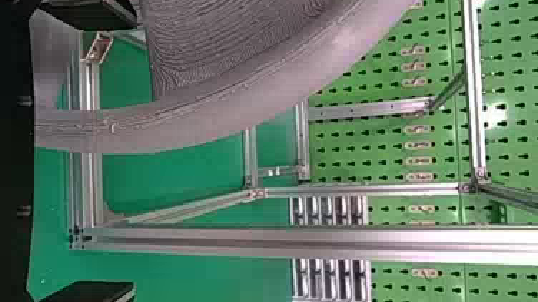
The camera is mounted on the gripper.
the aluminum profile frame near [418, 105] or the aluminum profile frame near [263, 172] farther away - the aluminum profile frame near [418, 105]
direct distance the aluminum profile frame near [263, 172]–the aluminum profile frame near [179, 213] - 33.7 centimetres
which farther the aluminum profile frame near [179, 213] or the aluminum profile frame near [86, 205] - the aluminum profile frame near [179, 213]
